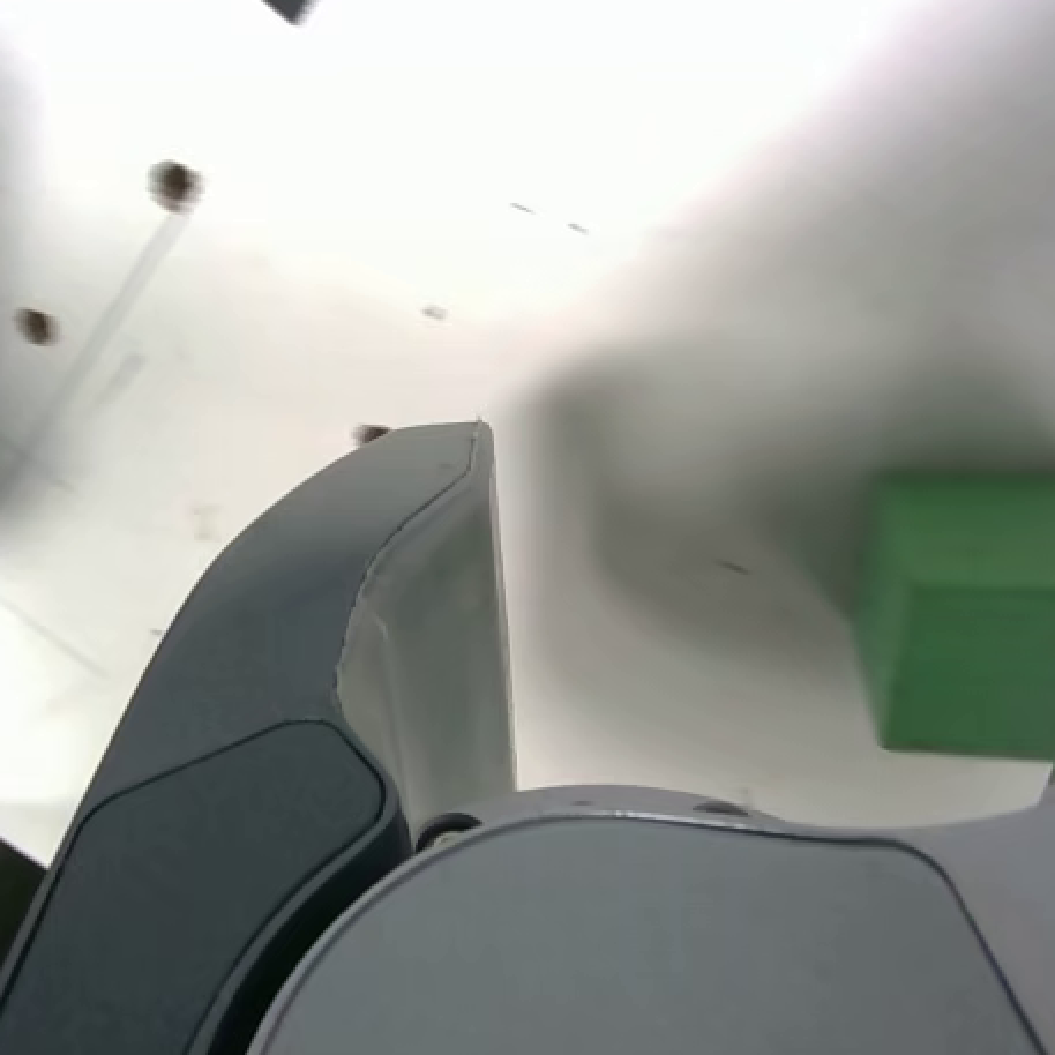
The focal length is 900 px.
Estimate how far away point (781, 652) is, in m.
0.211
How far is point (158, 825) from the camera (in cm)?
6.9
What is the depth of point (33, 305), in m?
0.200
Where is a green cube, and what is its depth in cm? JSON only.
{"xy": [1000, 578], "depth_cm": 15.1}
